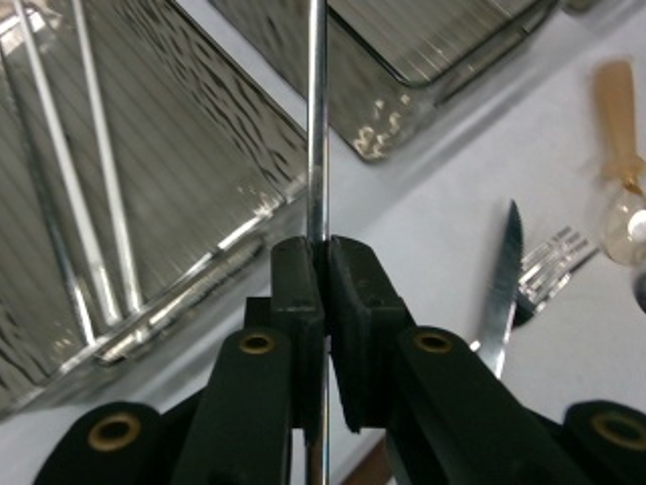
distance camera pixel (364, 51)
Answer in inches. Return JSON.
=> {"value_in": 8}
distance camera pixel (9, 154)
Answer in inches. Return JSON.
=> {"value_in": 9}
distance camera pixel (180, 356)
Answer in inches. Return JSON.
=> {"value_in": 9}
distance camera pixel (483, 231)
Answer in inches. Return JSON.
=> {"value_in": 10}
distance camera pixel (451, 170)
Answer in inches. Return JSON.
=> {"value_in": 11}
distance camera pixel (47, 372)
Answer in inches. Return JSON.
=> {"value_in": 8}
